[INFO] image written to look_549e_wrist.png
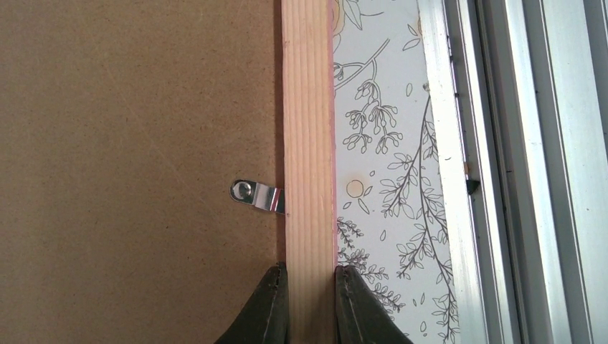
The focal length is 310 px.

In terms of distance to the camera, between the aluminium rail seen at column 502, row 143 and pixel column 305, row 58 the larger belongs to the aluminium rail seen at column 502, row 143.
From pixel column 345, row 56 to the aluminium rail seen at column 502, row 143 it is 9.6 cm.
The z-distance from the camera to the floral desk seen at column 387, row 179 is 15.9 cm.
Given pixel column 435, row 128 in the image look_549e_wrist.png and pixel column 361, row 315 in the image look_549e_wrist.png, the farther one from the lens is pixel column 435, row 128 in the image look_549e_wrist.png.
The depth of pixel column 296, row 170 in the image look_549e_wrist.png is 9.4 cm.
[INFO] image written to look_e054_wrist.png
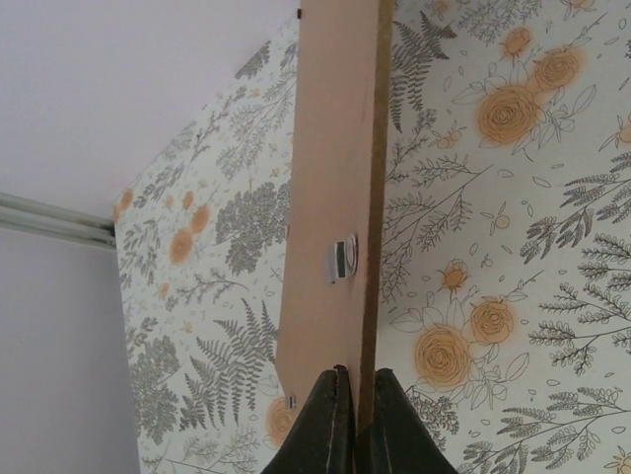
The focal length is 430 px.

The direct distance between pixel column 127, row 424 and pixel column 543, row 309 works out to 47.7 cm.
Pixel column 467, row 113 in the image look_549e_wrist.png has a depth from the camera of 16.5 cm.
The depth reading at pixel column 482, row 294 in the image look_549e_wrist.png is 16.4 cm.
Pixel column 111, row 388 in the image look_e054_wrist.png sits 52.7 cm from the camera.
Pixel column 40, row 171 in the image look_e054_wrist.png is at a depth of 54.0 cm.
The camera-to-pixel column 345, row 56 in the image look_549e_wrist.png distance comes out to 16.3 cm.
